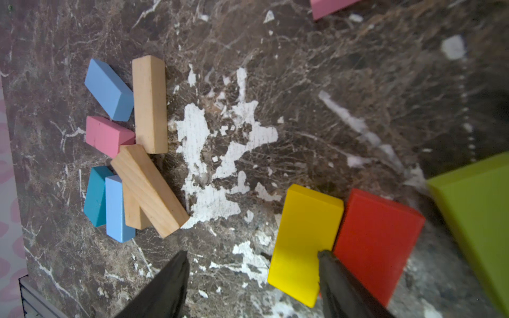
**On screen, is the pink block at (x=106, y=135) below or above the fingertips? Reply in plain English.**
In the shot, the pink block at (x=106, y=135) is above the fingertips.

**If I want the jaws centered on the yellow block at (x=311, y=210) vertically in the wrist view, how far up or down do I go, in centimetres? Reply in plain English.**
Looking through the wrist camera, the vertical separation between the gripper's forward line and the yellow block at (x=311, y=210) is 2.0 cm up.

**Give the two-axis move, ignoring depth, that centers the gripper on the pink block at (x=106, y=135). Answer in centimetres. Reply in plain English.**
Relative to where the gripper currently aims, the pink block at (x=106, y=135) lies 14.8 cm left and 2.8 cm up.

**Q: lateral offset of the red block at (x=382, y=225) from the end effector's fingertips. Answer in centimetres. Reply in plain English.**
The TCP must translate sideways to align with the red block at (x=382, y=225), by 6.2 cm right.

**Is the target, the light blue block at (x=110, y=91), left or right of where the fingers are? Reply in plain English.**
Relative to the gripper, the light blue block at (x=110, y=91) is on the left.

